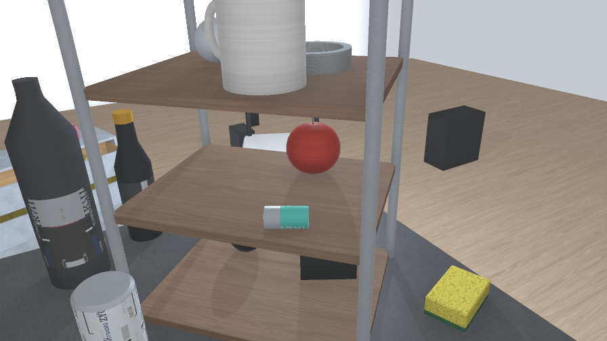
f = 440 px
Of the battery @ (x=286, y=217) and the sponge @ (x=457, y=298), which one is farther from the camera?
Looks like the sponge.
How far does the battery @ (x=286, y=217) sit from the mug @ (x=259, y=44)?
That's roughly 185mm.
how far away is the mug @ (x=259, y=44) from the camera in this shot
About 407mm.
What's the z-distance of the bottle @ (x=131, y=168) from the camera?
It's roughly 718mm from the lens.
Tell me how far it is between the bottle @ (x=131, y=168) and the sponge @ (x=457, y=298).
Looks like 536mm.
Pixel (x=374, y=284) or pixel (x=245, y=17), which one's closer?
Pixel (x=245, y=17) sits closer.
